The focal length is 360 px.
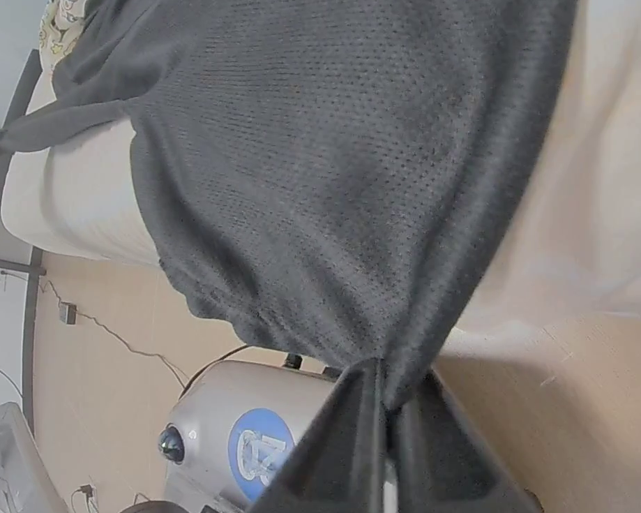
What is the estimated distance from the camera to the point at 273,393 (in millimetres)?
368

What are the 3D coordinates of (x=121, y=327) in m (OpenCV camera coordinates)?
(-0.703, 0.271, 1.242)

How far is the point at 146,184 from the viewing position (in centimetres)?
13.7

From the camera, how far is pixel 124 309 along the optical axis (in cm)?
125.0

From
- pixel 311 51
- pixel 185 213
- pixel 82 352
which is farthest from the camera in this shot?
pixel 82 352

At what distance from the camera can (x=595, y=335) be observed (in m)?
0.363

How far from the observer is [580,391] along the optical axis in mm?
363

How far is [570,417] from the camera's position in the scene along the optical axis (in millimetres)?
364

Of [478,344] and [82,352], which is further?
[82,352]

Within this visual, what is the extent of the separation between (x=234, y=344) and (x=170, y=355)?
29.1 cm

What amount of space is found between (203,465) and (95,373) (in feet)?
4.202

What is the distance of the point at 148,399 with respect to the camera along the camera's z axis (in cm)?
104.3

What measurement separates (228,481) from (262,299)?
338 millimetres

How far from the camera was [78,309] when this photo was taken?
1661 mm

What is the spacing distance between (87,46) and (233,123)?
39.7cm

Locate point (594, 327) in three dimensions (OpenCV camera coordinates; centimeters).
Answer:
(32.2, 10.2, 36.5)

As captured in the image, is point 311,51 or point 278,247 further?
point 278,247

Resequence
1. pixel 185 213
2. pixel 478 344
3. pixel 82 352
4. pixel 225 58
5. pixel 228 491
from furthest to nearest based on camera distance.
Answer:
pixel 82 352 → pixel 478 344 → pixel 228 491 → pixel 185 213 → pixel 225 58

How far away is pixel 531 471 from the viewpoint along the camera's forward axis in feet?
1.245

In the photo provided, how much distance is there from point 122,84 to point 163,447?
1.330 ft

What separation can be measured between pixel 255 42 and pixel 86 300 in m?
1.851

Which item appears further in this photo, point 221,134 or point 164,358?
point 164,358

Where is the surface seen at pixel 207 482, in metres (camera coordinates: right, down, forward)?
(-0.132, 0.258, 0.389)
